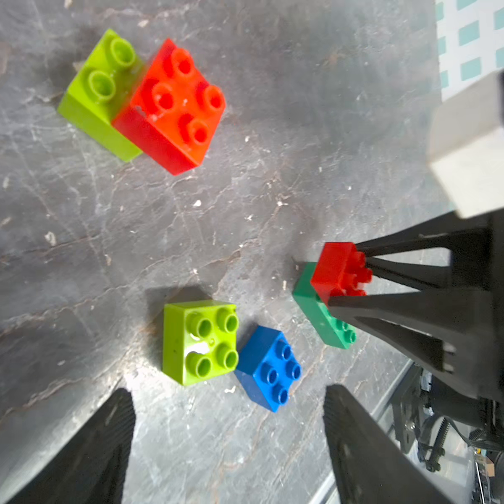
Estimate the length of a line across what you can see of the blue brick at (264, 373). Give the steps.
Real size ≈ 3.9 cm
Endpoints: (251, 398), (284, 337)
Size in pixels = sqrt((284 - 251)^2 + (398 - 337)^2) = 69 px
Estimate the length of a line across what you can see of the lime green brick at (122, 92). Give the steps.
Real size ≈ 3.4 cm
Endpoints: (91, 137), (143, 64)
Size in pixels = sqrt((143 - 91)^2 + (137 - 64)^2) = 90 px
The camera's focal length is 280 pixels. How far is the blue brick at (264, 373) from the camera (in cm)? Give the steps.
Depth = focal length * real size / size in pixels = 280 * 3.9 / 69 = 15.8 cm
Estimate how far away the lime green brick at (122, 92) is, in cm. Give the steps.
Depth = focal length * real size / size in pixels = 280 * 3.4 / 90 = 10.6 cm
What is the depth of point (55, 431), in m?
0.108
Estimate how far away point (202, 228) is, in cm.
15.6
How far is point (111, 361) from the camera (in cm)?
12.2
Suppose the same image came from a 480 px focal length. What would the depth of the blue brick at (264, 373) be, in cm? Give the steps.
Depth = focal length * real size / size in pixels = 480 * 3.9 / 69 = 27.1 cm
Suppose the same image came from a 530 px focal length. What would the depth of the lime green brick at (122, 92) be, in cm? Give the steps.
Depth = focal length * real size / size in pixels = 530 * 3.4 / 90 = 20.0 cm
